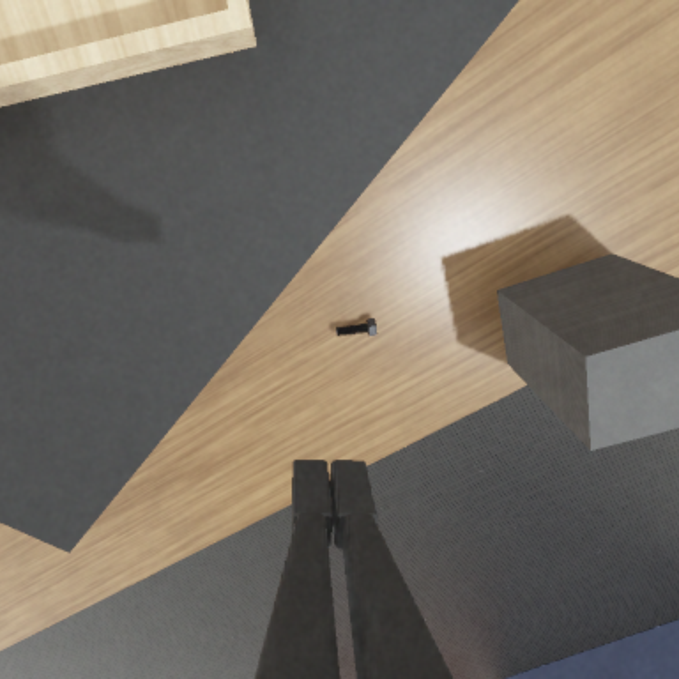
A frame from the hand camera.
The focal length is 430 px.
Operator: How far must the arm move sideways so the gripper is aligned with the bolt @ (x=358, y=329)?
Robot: right: 2.7 cm
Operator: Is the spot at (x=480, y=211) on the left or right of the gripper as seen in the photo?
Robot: right
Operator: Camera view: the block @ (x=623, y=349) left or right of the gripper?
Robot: right
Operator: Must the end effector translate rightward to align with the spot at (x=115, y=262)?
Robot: no
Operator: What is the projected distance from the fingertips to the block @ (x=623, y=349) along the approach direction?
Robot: 6.3 cm
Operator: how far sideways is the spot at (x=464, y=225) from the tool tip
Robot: right: 7.7 cm
